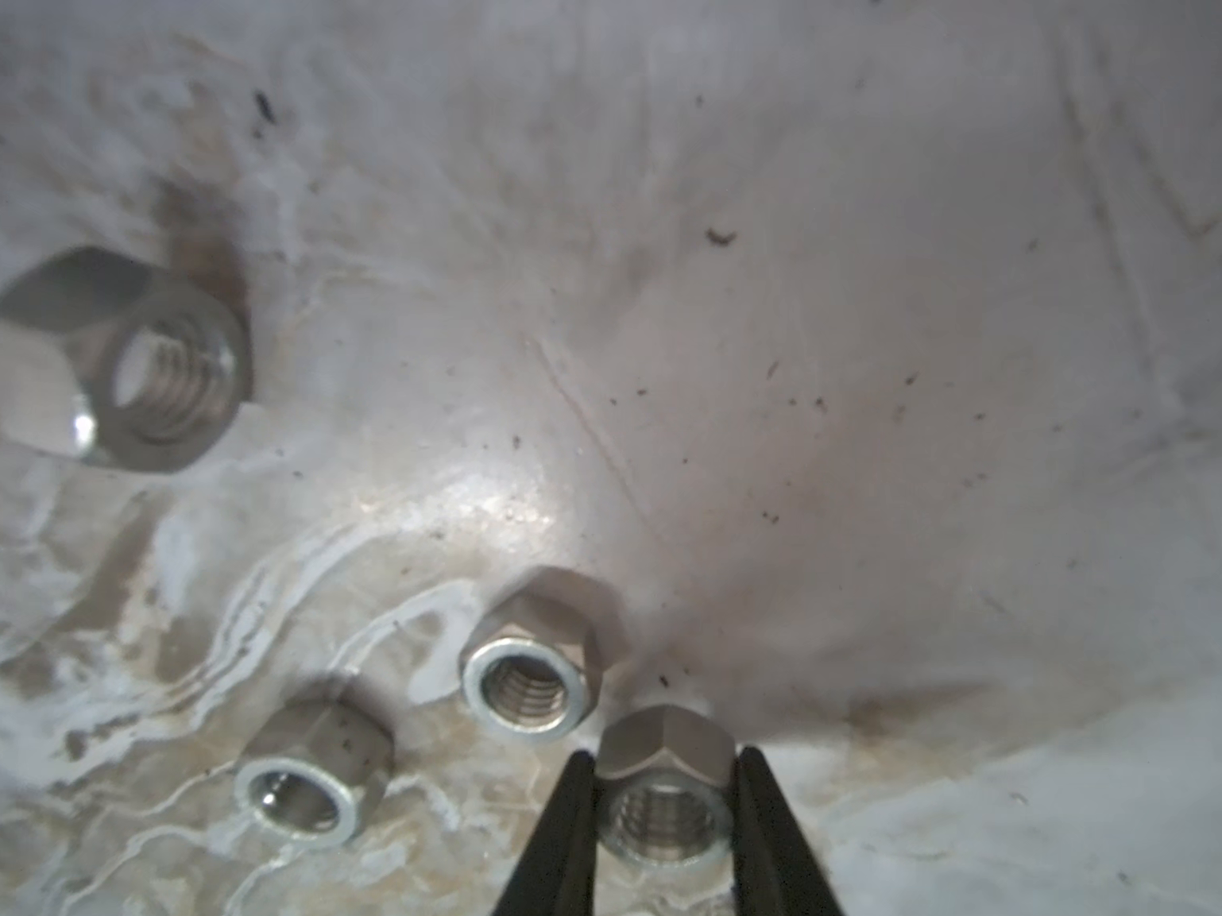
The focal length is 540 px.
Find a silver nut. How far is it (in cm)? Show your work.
Position in the image: (314, 772)
Edges: (251, 740), (378, 803)
Apparent size = √((378 - 251)² + (803 - 740)²) = 142 px
Real size ≈ 2.5 cm
Depth = focal length × real size / apparent size = 540 × 2.5 / 142 = 9.5 cm
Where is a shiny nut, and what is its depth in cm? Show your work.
Position in the image: (520, 633)
Edges: (501, 734), (565, 606)
Apparent size = √((565 - 501)² + (734 - 606)²) = 143 px
Real size ≈ 2.3 cm
Depth = focal length × real size / apparent size = 540 × 2.3 / 143 = 8.7 cm
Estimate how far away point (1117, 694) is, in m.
0.09
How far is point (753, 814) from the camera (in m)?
0.08
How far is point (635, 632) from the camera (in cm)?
9.5
